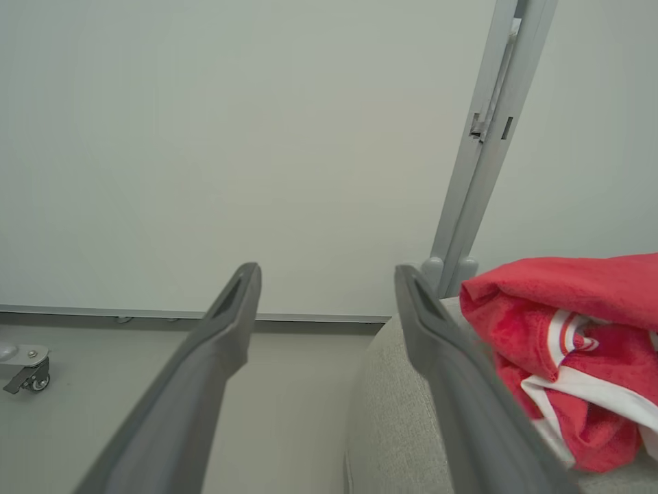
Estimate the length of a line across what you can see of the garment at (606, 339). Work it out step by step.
Physical size: about 14.1 cm
Edge pixels: (606, 259), (606, 470)
Apparent size = 470 - 259 = 211 px
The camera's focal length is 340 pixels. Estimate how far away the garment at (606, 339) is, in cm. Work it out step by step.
Depth = focal length * physical size / apparent size = 340 * 14.1 / 211 = 22.7 cm
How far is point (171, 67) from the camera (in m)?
0.474
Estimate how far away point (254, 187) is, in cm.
57.2
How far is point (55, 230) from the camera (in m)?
0.604
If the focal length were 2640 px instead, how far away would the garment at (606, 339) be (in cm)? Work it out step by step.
Depth = focal length * physical size / apparent size = 2640 * 14.1 / 211 = 176.4 cm
